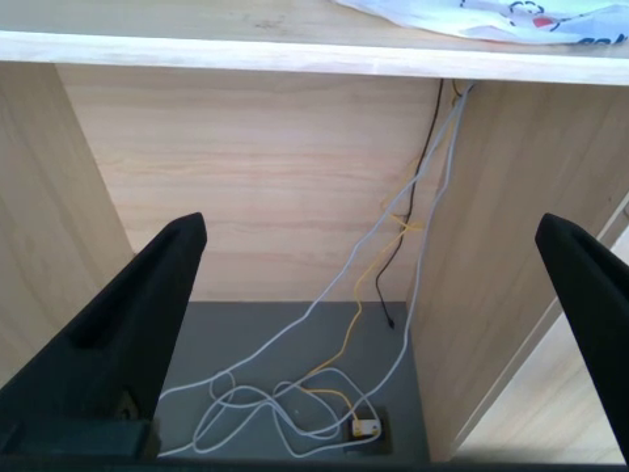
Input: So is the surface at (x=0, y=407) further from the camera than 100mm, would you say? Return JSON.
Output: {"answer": false}
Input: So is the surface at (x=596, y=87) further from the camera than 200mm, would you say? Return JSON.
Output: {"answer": true}
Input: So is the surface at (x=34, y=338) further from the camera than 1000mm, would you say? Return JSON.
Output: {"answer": false}
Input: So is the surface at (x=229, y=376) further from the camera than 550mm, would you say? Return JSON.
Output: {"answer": true}
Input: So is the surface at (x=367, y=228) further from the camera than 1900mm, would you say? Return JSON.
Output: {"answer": false}
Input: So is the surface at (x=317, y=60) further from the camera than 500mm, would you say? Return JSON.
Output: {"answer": false}
